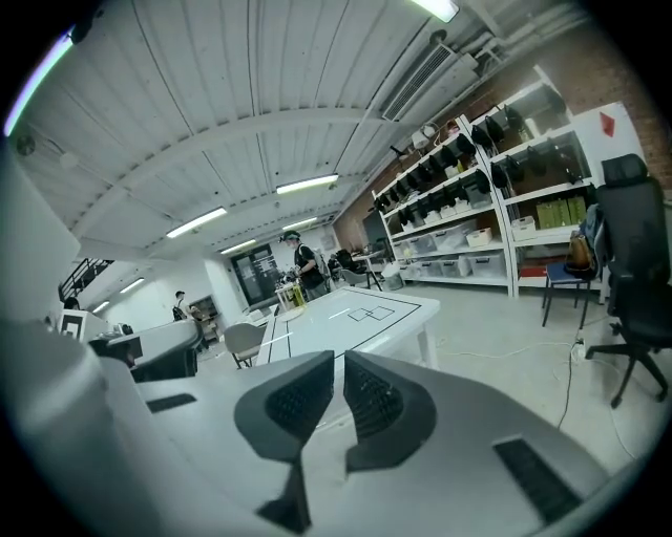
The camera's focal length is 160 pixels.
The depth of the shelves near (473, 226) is 1.69 m.
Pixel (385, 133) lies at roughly 2.33 m from the camera.
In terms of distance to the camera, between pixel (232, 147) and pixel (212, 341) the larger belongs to pixel (212, 341).
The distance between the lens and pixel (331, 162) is 2.84 m.
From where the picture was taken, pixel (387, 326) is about 0.44 m away.
